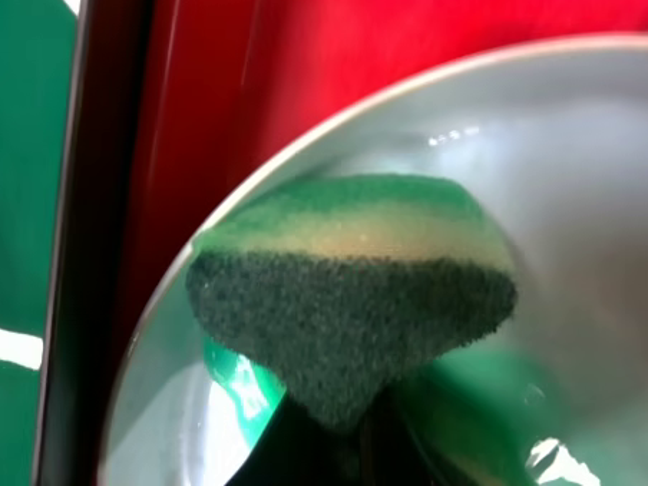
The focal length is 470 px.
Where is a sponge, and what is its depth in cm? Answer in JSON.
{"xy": [349, 273], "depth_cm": 7.0}
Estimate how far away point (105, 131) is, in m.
0.079
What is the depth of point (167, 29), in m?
0.081
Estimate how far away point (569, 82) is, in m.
0.078
